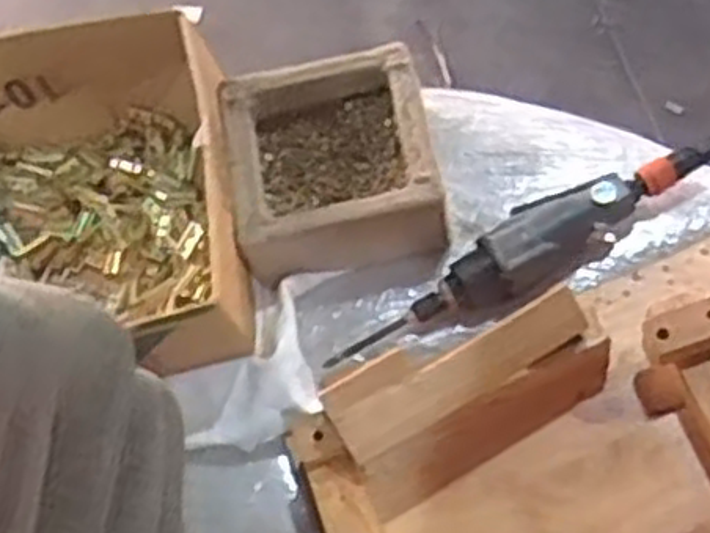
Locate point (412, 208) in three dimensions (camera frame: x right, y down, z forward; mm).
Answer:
(46, -46, 802)

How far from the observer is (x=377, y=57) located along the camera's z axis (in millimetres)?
873

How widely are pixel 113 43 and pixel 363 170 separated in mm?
236

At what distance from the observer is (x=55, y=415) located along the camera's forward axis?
0.524 meters

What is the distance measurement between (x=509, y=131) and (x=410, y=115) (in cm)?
11.0

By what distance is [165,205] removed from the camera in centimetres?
90.0

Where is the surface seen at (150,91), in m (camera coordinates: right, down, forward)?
(-0.177, -0.154, 0.938)

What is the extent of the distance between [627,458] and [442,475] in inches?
5.46

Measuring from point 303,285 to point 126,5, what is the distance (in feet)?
6.145

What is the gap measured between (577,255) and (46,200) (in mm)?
457

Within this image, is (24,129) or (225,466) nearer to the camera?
(225,466)

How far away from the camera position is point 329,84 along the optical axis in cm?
89.0

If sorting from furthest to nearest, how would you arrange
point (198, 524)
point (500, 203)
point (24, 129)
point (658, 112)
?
point (658, 112) > point (24, 129) > point (500, 203) > point (198, 524)

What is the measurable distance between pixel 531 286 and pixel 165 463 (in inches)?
12.87

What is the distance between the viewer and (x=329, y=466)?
0.724 m

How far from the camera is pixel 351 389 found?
70.3 cm

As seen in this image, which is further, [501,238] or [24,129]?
[24,129]

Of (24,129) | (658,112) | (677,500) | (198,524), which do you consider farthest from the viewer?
(658,112)

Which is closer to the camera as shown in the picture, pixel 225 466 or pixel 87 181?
pixel 225 466

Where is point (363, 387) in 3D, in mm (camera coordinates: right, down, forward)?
(7, 82, 703)

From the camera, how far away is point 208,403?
811 millimetres

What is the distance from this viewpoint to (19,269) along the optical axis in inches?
35.40

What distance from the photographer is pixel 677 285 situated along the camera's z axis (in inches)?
30.86
